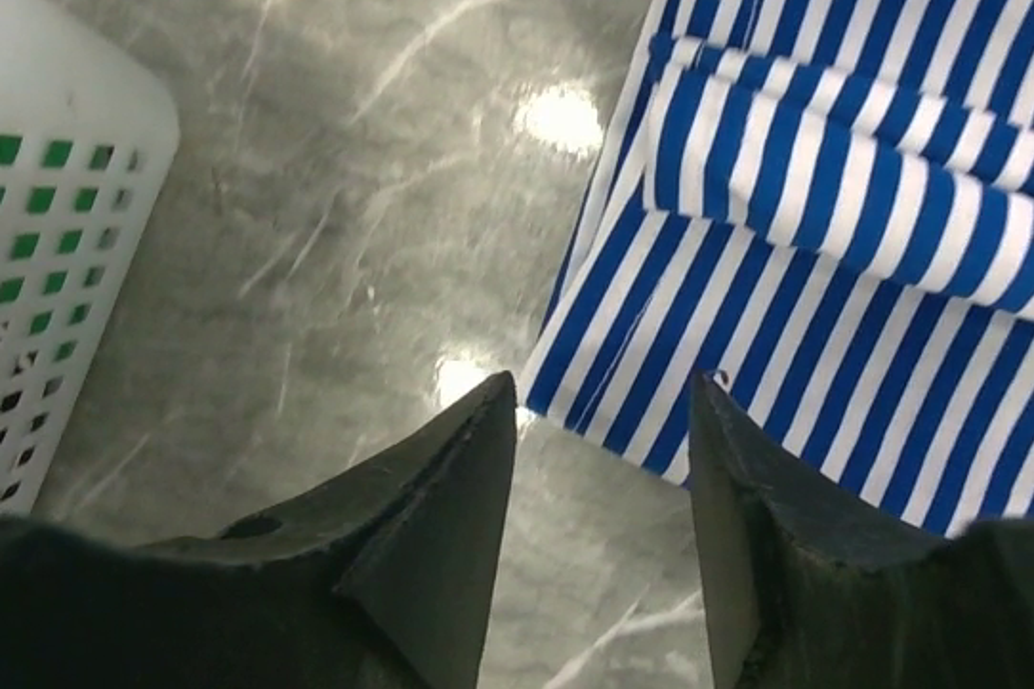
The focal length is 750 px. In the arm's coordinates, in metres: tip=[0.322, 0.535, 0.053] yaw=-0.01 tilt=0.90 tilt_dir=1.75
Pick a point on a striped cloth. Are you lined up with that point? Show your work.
Striped cloth: pixel (905, 191)
Where the gripper would land, going straight down: (626, 384)
Offset right in the picture ≈ 0.058 m
Offset up in the picture ≈ 0.039 m
Picture right, in the arm's axes = (cos(yaw), sin(yaw)) = (cos(-0.01), sin(-0.01)) = (1.000, -0.010)
Picture up, in the arm's axes = (-sin(yaw), cos(yaw)) = (0.010, 1.000)
Move = offset right × picture right + offset up × picture up = 0.058 × (1.000, -0.010) + 0.039 × (0.010, 1.000) = (0.058, 0.038) m
Goal = tip + move = (0.322, 0.535) + (0.058, 0.038) = (0.380, 0.573) m
Length of the move = √(0.058² + 0.038²) = 0.069 m
Lined up (within 0.02 m)? 0.069 ≥ 0.02, so no
